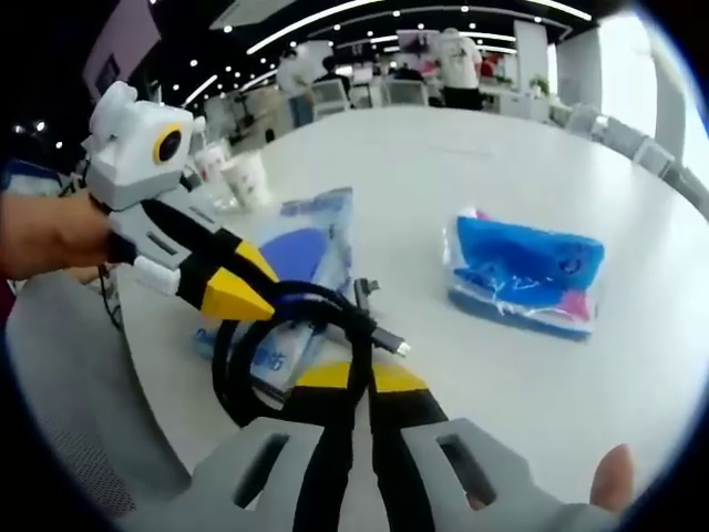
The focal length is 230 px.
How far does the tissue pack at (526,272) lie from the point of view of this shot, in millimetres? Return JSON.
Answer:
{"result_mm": 151}
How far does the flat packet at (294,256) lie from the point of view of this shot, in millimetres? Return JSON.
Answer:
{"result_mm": 219}
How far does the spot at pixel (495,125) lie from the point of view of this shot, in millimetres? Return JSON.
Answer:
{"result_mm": 553}
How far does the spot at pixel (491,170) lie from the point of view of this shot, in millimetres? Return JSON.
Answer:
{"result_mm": 317}
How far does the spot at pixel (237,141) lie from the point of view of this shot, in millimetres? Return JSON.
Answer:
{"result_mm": 4144}
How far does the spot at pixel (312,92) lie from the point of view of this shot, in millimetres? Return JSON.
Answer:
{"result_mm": 2319}
